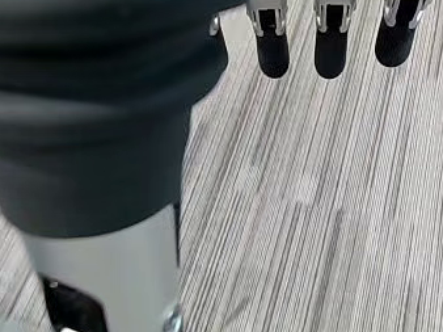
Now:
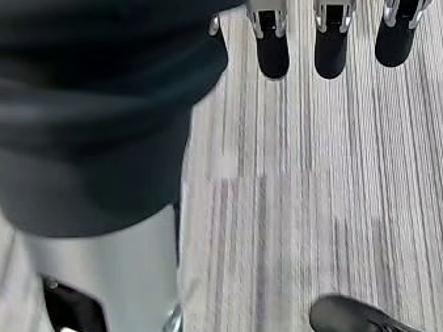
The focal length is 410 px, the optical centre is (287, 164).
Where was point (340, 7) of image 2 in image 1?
on the gripper
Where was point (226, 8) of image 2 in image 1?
on the gripper
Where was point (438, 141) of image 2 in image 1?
out of view
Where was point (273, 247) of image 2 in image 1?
[338, 288]
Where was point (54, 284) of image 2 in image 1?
on the gripper
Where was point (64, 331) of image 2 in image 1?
on the gripper
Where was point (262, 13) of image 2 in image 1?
on the gripper
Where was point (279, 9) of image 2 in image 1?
on the gripper
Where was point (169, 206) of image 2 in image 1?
on the gripper
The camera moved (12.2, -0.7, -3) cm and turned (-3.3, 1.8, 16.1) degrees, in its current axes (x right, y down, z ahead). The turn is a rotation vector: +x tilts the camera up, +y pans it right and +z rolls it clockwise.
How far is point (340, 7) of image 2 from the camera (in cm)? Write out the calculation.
Match in image 1: it moves with the camera, so can't triangulate
Depth by eye ≈ 15.4 cm
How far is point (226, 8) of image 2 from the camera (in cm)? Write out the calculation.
Match in image 1: it moves with the camera, so can't triangulate
Depth by eye ≈ 6.1 cm
